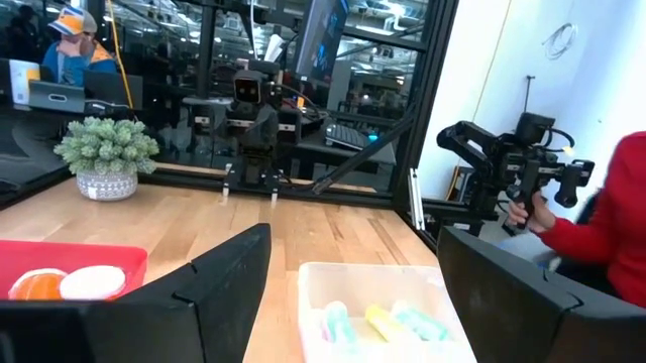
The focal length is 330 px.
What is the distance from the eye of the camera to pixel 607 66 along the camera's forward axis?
235.1 centimetres

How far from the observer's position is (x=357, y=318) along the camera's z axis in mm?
387

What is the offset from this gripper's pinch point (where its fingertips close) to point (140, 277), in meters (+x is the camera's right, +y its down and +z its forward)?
(-0.191, 0.072, 0.207)

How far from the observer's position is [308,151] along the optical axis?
1.125 m

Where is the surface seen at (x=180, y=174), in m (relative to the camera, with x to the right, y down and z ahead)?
(-0.334, -0.023, 0.747)

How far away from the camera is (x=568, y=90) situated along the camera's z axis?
8.740 ft

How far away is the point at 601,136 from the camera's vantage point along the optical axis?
7.716 feet

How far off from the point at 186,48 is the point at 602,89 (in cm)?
349.8

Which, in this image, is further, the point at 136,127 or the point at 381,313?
the point at 136,127

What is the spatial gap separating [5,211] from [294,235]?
17.39 inches

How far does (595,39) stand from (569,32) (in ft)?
1.033

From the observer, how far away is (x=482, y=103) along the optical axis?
125.26 inches

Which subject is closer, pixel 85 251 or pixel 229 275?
pixel 229 275

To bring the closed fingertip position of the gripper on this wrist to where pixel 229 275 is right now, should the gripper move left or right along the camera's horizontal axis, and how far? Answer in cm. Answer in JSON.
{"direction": "left", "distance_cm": 3.2}

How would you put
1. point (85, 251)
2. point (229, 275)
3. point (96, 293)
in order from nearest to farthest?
point (229, 275) → point (96, 293) → point (85, 251)

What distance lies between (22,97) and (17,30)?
1765 millimetres

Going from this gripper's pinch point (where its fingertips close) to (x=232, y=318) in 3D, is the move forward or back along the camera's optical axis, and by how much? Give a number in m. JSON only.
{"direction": "back", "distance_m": 0.031}

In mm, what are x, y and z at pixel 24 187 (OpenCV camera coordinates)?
(-507, 4, 543)

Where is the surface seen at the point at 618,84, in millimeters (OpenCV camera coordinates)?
(2044, -705, 2261)

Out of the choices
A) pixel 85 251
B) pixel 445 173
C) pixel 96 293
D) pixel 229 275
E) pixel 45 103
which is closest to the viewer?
pixel 229 275

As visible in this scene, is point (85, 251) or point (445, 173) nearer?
point (85, 251)

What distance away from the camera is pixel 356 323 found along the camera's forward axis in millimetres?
381

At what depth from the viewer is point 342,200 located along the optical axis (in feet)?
2.617

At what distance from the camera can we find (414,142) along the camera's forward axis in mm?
777

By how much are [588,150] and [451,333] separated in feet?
9.190

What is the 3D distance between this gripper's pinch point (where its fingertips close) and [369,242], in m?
0.519

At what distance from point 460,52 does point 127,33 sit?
3091 millimetres
